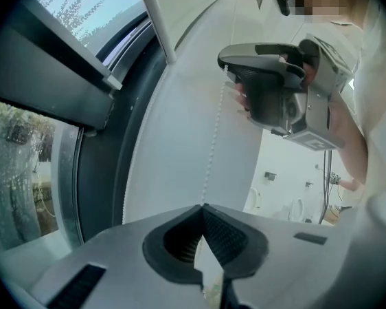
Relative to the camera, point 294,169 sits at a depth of 1445 mm.
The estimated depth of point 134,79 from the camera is 160 mm.
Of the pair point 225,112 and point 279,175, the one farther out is point 279,175.
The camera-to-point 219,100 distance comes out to 179 mm.
